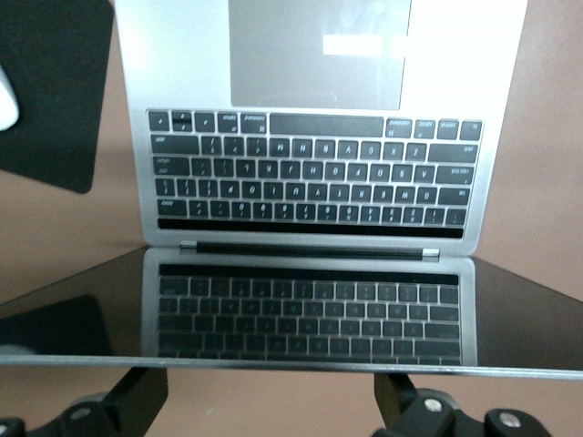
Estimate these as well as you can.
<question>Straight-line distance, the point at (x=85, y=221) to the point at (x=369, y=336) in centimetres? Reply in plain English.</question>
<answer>Roughly 28.1cm in a straight line.</answer>
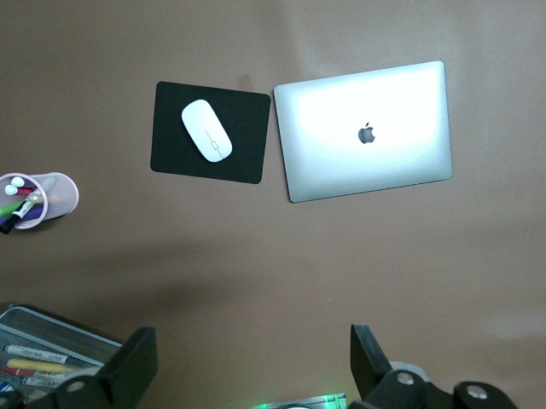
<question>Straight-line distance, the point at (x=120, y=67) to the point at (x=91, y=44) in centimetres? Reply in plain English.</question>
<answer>Roughly 6.3cm in a straight line.</answer>
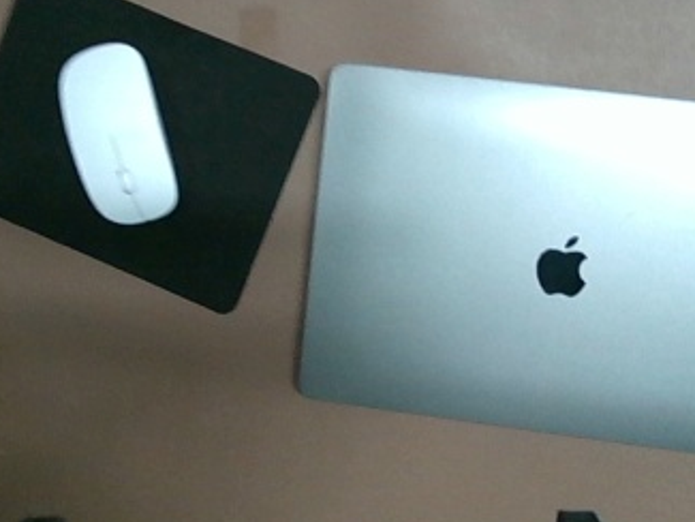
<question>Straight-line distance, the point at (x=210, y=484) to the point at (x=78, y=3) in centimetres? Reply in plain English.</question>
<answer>Roughly 32.3cm in a straight line.</answer>
